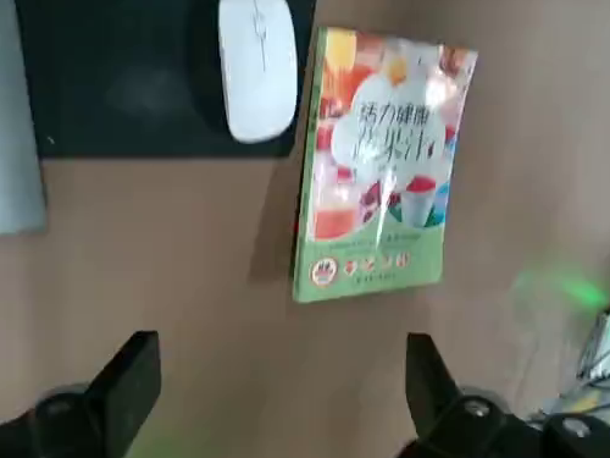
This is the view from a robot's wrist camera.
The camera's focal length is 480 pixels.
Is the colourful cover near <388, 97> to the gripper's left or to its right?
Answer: Right.
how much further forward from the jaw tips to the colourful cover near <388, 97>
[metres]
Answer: 0.288 m.
